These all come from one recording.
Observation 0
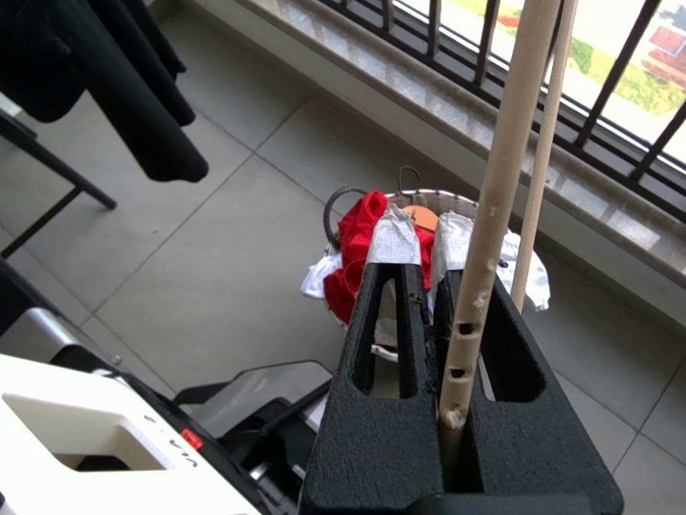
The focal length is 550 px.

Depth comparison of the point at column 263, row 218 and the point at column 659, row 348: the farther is the point at column 263, row 218.
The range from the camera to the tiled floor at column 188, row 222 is 1.53 meters.
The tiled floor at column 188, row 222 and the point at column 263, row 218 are 0.20 meters apart.
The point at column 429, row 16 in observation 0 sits 1.12 meters from the camera.
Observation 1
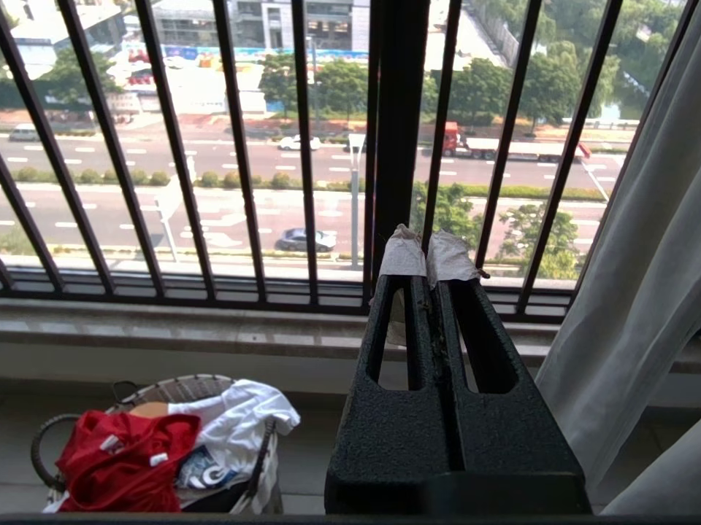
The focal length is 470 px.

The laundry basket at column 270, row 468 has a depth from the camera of 0.86 meters.
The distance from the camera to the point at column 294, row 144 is 0.96 meters.
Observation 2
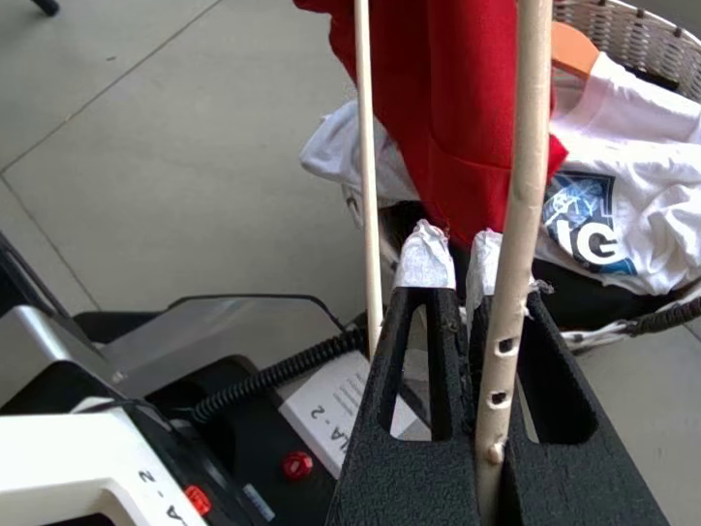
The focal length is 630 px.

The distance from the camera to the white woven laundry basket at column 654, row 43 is 0.59 meters.
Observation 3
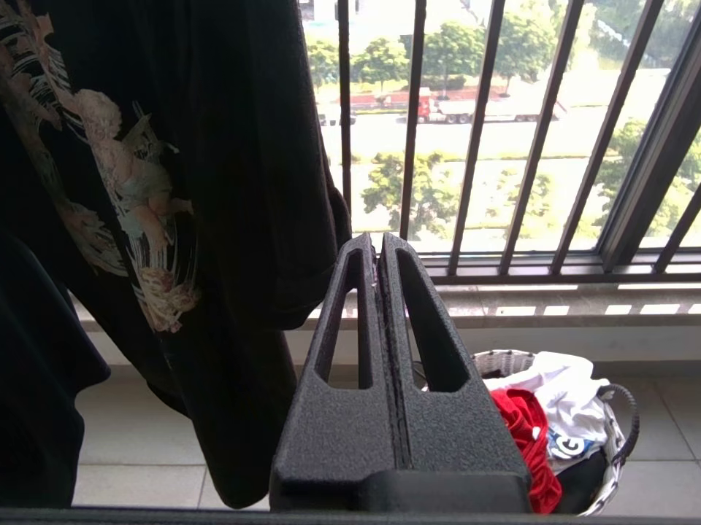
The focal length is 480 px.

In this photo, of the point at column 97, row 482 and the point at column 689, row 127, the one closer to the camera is the point at column 689, row 127.
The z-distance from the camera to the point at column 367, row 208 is 1.09 meters.
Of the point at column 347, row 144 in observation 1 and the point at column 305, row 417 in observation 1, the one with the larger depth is the point at column 305, row 417 in observation 1.
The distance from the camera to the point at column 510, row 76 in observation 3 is 0.88 meters.
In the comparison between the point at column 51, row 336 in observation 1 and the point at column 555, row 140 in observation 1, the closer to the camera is the point at column 555, row 140 in observation 1.
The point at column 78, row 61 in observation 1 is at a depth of 0.87 meters.
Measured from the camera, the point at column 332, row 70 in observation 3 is 0.86 meters away.
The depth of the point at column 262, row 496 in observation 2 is 0.62 meters.
